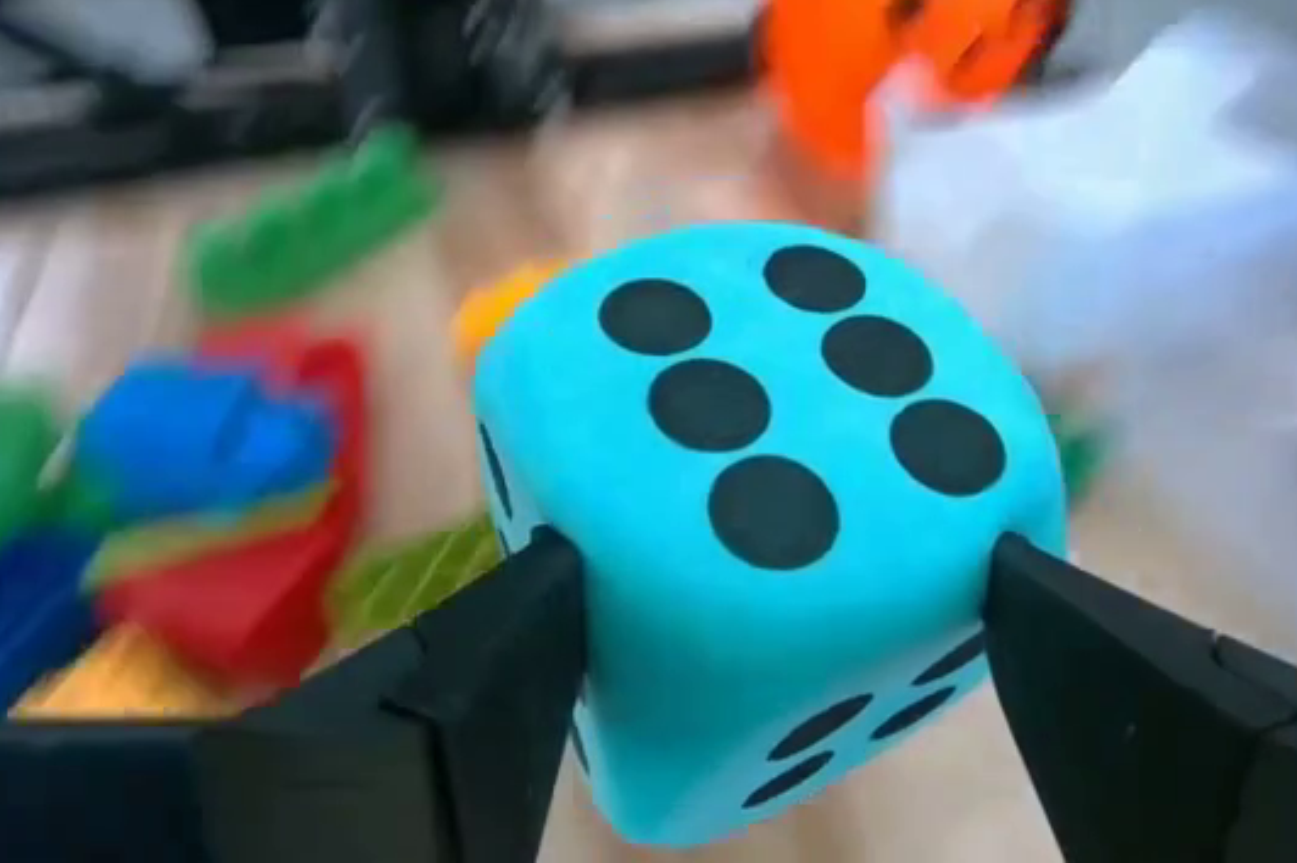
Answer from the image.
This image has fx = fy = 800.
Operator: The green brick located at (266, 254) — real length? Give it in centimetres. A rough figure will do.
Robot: Roughly 12 centimeters
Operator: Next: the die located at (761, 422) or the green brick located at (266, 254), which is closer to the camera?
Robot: The die
